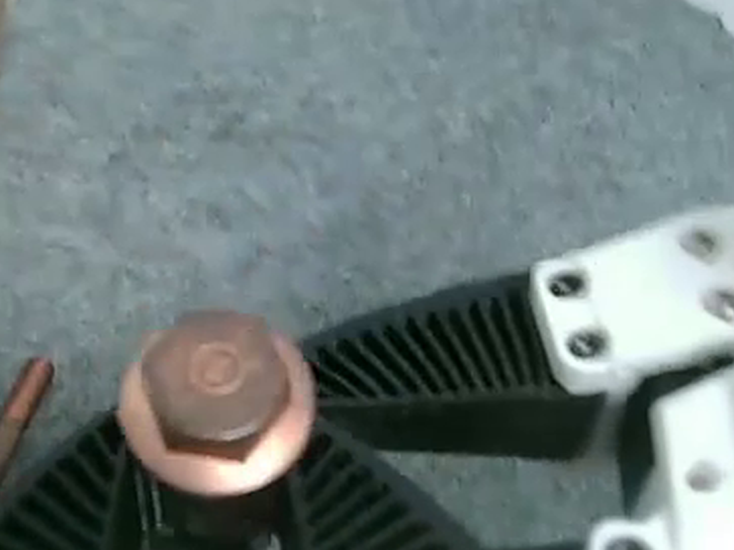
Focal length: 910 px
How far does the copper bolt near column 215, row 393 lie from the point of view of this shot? Close to 9.9 centimetres.
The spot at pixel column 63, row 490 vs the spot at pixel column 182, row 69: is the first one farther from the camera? no
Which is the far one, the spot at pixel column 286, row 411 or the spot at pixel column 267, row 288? My answer is the spot at pixel column 267, row 288.
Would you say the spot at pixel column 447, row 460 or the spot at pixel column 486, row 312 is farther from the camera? The spot at pixel column 447, row 460 sits farther back.
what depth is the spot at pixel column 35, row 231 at 33.1 centimetres or so.
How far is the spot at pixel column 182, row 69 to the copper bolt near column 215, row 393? 34.8 centimetres
